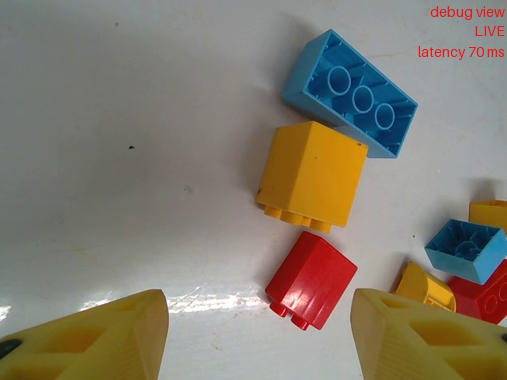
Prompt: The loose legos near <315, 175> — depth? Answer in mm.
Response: 129 millimeters

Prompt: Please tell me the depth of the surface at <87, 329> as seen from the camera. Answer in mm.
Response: 72 millimeters

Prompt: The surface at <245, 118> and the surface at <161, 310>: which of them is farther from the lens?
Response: The surface at <245, 118>

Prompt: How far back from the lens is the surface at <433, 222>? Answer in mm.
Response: 207 millimeters

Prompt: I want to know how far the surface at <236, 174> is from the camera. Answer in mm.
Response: 148 millimeters

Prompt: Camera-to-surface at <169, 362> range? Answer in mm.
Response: 143 millimeters

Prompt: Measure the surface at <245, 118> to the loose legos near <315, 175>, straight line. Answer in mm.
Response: 44 millimeters

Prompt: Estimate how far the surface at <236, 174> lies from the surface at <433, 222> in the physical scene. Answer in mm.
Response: 144 millimeters

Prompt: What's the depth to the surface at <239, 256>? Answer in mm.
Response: 152 millimeters

